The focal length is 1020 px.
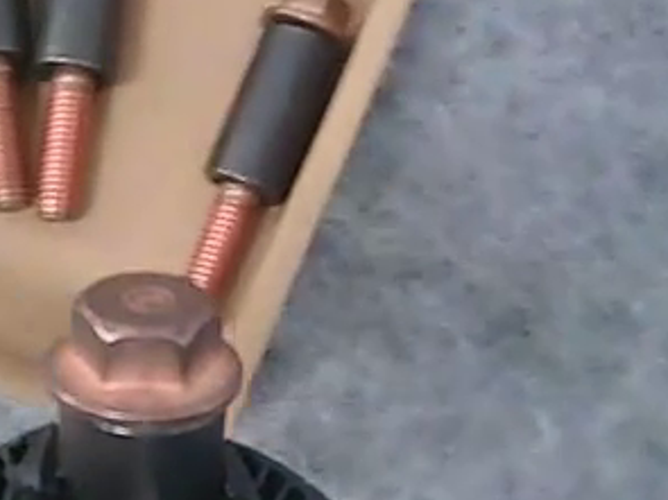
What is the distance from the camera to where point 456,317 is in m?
0.221

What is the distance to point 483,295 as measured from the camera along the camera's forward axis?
22.3cm

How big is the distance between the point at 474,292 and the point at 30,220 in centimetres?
9.7

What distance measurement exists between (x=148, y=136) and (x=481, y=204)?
7.4 centimetres

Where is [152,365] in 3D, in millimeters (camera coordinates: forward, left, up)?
(101, 18, -12)

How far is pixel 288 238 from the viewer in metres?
0.181

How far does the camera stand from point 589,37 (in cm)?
24.1

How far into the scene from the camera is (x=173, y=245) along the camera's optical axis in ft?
0.714

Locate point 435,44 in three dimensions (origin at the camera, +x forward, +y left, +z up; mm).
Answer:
(238, -23, 46)

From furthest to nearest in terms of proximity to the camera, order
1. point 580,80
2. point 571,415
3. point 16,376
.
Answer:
point 580,80
point 571,415
point 16,376

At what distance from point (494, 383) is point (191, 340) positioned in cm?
12.7

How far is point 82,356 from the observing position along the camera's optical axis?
0.104 metres

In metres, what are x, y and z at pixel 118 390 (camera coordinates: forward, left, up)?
(0.101, 0.022, -0.014)

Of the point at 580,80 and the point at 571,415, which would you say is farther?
the point at 580,80

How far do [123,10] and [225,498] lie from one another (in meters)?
0.137

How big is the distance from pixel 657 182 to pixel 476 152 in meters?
0.039

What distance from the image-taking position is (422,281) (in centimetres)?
22.3

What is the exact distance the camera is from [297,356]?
0.709ft

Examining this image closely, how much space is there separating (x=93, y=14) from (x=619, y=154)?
0.117 meters

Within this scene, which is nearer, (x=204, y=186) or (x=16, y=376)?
(x=16, y=376)

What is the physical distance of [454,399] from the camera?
21.6 cm

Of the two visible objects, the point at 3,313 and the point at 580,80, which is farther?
the point at 580,80

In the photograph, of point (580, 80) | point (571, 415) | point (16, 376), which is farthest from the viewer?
point (580, 80)
